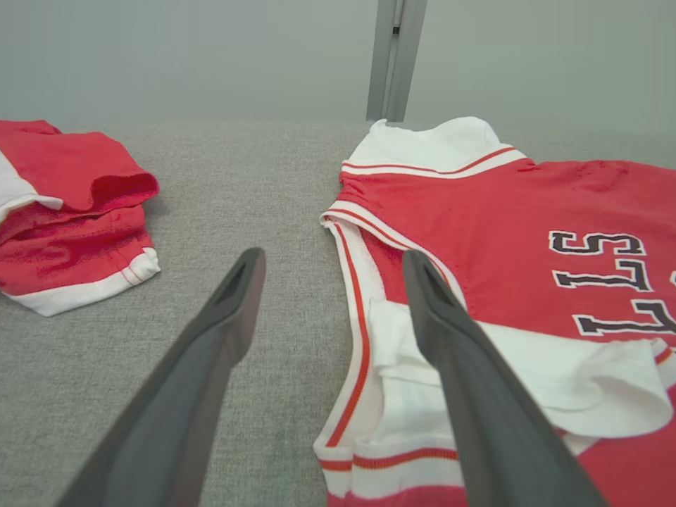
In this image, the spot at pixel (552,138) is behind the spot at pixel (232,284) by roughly 304 mm.
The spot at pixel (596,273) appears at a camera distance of 219 mm.
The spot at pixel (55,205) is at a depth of 189 mm.
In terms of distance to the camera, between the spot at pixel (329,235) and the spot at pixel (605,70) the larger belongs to the spot at pixel (605,70).
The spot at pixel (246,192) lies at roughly 263 mm from the camera.
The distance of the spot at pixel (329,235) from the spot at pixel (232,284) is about 147 mm.
